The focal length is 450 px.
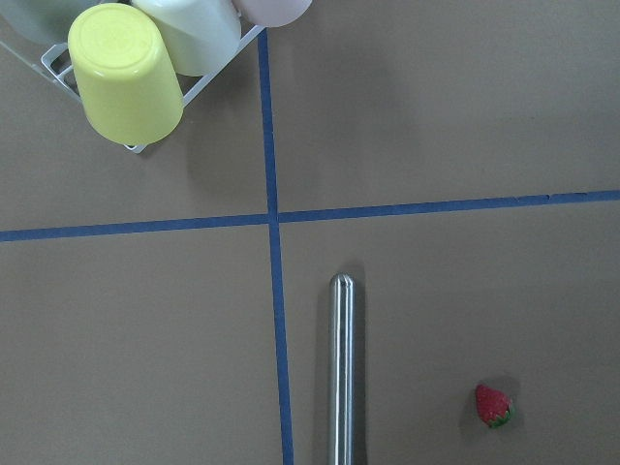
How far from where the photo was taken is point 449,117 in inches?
17.34

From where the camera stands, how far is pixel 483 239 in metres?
0.430

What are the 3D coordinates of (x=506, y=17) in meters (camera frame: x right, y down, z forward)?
(0.195, -0.217, 0.448)

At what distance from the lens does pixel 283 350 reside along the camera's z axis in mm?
423

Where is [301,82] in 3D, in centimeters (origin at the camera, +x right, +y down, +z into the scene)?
(-0.9, -15.0, 44.5)

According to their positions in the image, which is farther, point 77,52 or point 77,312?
point 77,312

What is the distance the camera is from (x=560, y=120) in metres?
0.439

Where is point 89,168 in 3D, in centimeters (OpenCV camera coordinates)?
(-21.6, -6.5, 43.9)

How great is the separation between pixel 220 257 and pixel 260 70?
18.9 cm

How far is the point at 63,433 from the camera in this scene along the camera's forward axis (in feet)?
1.374

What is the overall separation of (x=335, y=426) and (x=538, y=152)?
0.322m

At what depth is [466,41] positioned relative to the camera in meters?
0.447

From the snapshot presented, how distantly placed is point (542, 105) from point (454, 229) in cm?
15.1

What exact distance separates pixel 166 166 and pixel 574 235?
0.399 metres

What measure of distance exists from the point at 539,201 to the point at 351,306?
0.208 metres

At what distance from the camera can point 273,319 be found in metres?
0.426

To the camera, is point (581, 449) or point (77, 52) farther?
point (581, 449)

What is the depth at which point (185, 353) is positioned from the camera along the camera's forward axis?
42.4 centimetres

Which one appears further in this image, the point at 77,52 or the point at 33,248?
the point at 33,248

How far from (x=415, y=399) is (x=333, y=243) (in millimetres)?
163

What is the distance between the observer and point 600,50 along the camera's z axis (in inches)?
17.50
